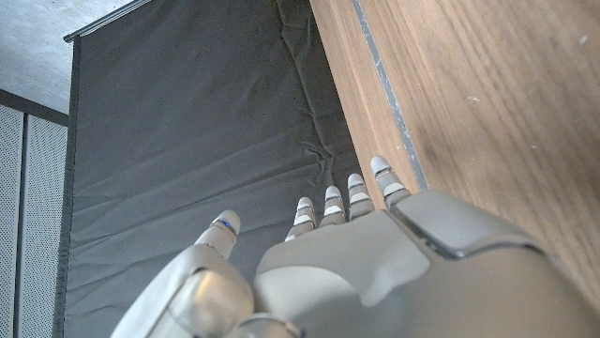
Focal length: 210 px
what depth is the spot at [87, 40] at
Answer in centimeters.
79.3 centimeters
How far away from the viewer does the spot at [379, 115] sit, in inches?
11.8 inches
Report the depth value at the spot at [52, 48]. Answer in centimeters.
94.4 centimeters
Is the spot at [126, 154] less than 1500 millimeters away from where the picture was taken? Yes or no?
yes
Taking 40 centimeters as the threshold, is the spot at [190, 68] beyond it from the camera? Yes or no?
yes
